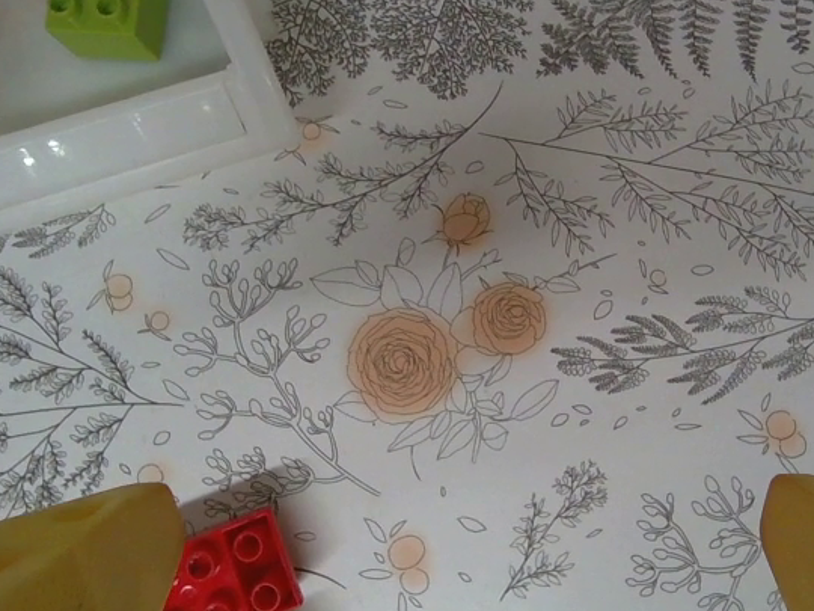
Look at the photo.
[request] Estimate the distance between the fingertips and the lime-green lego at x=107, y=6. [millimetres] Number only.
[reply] 216
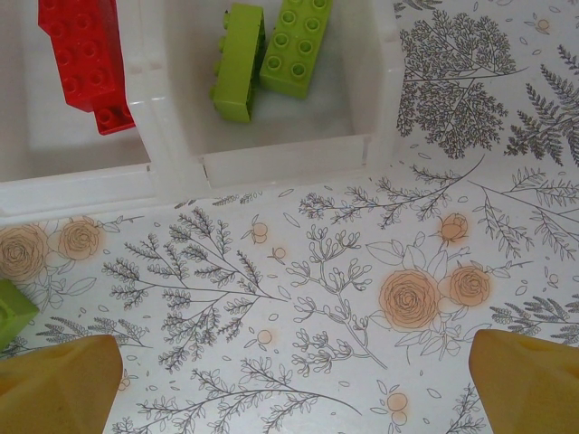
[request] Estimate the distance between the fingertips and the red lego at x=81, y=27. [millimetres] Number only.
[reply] 214
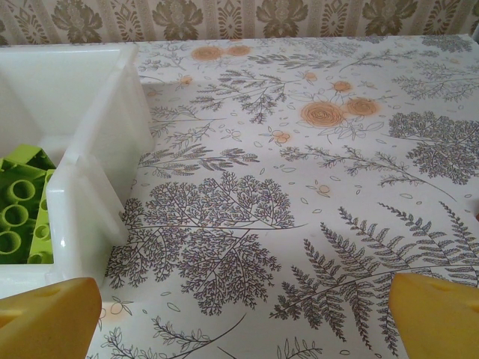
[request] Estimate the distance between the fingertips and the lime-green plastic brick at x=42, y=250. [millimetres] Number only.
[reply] 134
